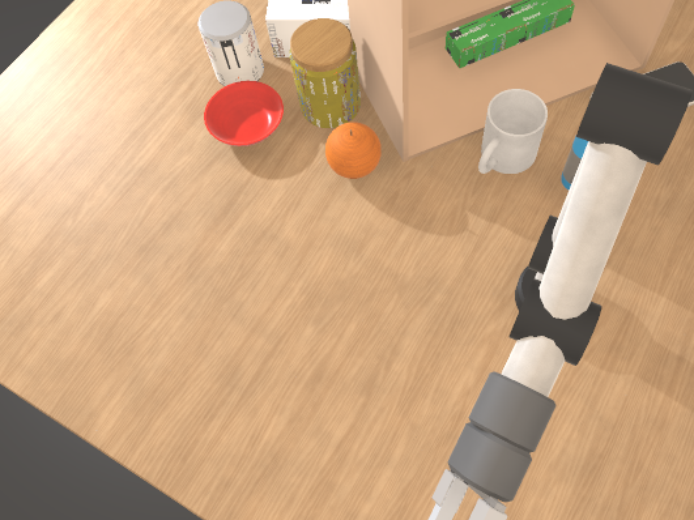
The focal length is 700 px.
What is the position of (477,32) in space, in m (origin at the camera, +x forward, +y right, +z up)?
(1.024, 0.191, 0.333)

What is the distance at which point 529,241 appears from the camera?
3.005ft

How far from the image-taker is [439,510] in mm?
692

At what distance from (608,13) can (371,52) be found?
1.290 ft

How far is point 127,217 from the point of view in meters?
0.980

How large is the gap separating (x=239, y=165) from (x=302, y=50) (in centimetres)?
19.0

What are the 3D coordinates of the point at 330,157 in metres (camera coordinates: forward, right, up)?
(0.939, -0.023, 0.137)

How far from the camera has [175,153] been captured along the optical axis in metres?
1.022

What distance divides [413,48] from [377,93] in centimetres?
13.7

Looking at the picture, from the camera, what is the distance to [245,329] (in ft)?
2.926

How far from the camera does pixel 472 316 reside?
876mm

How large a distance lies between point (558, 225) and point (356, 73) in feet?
1.262

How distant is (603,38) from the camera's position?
1046 mm

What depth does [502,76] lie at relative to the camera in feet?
3.377

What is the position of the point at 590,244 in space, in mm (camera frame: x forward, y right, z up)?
(607, 212, 13)

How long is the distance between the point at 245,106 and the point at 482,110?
0.349m

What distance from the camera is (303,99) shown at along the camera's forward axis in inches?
38.51

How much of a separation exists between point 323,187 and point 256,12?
35.4 centimetres
